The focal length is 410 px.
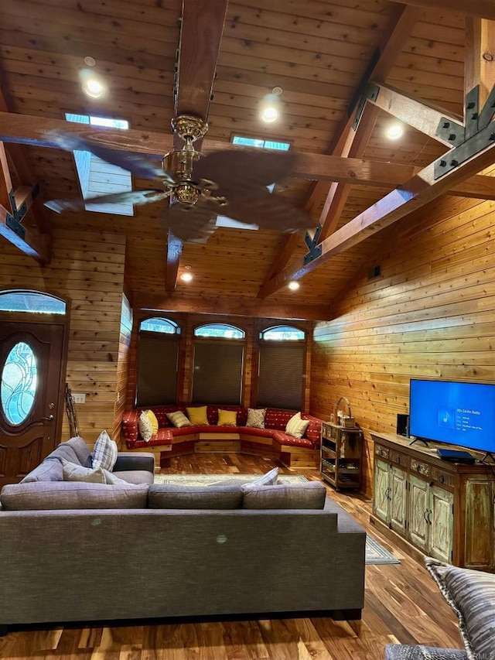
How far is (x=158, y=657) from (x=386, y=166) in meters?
3.44

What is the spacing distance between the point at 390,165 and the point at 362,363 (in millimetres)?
3683

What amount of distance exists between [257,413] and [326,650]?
19.1 ft

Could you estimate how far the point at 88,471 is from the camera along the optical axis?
3.01 meters

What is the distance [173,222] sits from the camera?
3.33 m

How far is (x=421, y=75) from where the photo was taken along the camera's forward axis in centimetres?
354

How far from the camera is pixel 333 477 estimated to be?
612cm

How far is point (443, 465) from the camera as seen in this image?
11.3 ft

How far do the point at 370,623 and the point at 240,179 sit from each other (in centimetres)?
308

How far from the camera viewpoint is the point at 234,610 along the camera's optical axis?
264 centimetres

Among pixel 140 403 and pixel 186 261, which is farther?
pixel 140 403

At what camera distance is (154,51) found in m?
3.38

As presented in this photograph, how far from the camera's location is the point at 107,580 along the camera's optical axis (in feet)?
8.33

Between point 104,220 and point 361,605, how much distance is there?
5.00m

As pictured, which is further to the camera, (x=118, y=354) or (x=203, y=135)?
(x=118, y=354)

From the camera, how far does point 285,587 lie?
2689 millimetres

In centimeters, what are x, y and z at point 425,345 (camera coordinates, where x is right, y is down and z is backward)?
(199, 17, -455)

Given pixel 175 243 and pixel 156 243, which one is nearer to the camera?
pixel 175 243

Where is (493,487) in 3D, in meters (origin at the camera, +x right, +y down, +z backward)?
(2.00, 1.28, -3.33)

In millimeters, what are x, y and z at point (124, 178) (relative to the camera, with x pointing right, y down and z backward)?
(-1586, -1949, -5254)

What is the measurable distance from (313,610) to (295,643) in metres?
0.27

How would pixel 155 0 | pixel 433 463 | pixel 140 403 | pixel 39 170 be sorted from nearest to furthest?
pixel 155 0
pixel 433 463
pixel 39 170
pixel 140 403

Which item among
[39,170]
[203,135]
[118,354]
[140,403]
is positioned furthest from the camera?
[140,403]
